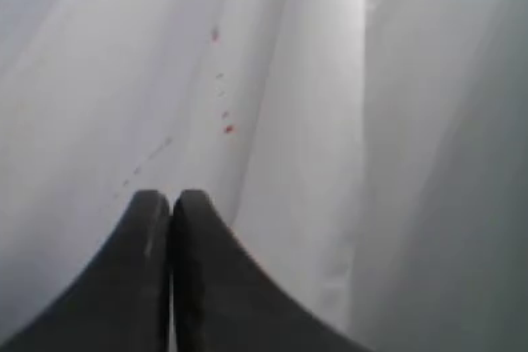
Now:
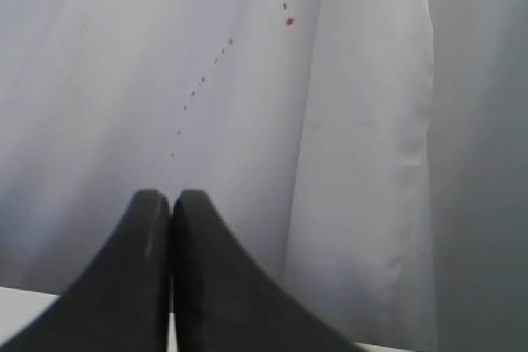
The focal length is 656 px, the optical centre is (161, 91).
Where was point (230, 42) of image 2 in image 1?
[167, 140]
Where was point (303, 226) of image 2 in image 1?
hidden
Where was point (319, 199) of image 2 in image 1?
hidden
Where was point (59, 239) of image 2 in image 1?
out of view
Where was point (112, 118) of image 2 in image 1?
[39, 199]
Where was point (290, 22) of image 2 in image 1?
[228, 129]
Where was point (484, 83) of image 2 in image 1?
[404, 212]
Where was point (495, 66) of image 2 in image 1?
[415, 196]
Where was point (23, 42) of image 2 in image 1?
out of view
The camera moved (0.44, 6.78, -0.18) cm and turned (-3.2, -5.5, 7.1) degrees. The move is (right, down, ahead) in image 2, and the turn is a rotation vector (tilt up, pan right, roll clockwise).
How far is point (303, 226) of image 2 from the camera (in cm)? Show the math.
Match in image 1: hidden, so can't triangulate
Depth by eye ≈ 78.6 cm
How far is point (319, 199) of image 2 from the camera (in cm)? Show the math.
Match in image 1: hidden, so can't triangulate
Depth by eye ≈ 77.1 cm
